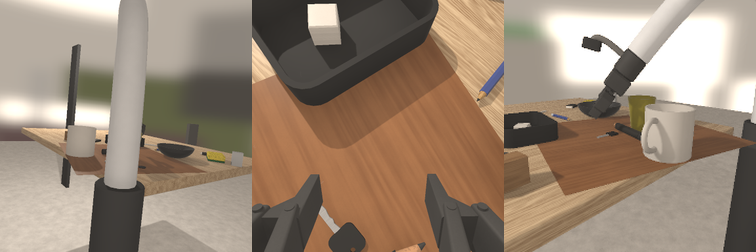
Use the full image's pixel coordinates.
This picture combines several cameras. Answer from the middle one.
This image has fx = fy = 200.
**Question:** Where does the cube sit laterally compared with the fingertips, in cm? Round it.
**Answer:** 5 cm left.

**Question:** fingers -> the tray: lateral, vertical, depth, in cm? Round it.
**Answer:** 2 cm left, 9 cm up, 12 cm forward.

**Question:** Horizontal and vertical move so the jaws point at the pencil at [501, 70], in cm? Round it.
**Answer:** 13 cm right, 6 cm up.

